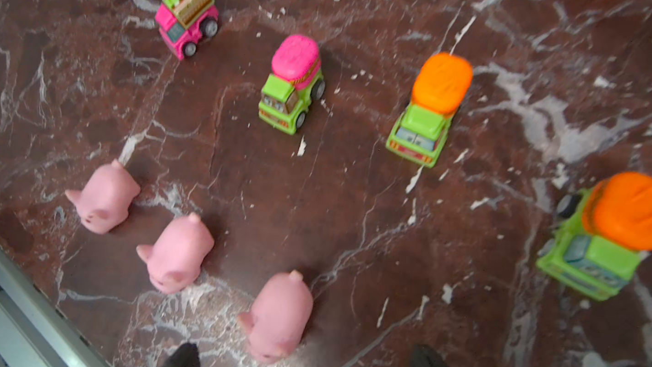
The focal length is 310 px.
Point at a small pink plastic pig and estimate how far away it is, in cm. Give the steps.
Position in the image: (276, 321)
Edges: (256, 297), (301, 336)
Size in pixels = sqrt((301 - 256)^2 + (336 - 297)^2) = 60 px
Real size ≈ 3.0 cm
Depth = focal length * real size / size in pixels = 310 * 3.0 / 60 = 15.5 cm
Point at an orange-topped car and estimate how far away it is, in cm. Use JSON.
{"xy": [621, 218], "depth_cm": 12.9}
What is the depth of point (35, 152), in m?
0.27
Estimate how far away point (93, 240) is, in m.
0.23
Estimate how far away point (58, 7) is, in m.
0.31
